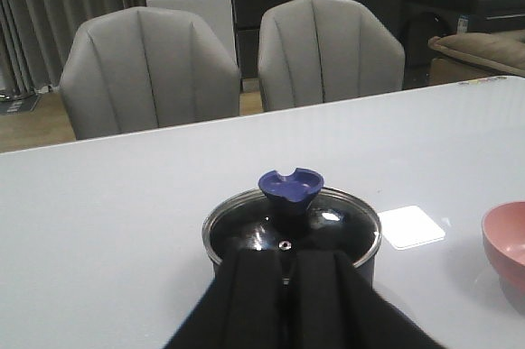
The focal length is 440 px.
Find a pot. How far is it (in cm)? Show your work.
Location: (292, 215)
Edge pixels: (203, 225), (379, 225)
Span in pixels = 379 − 203 = 176 px
Actual span ≈ 16.9 cm
Depth = focal length × actual span ÷ span in pixels = 440 × 16.9 ÷ 176 = 42.2 cm
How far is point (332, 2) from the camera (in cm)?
134.2
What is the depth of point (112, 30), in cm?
115.1
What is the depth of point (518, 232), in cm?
51.0
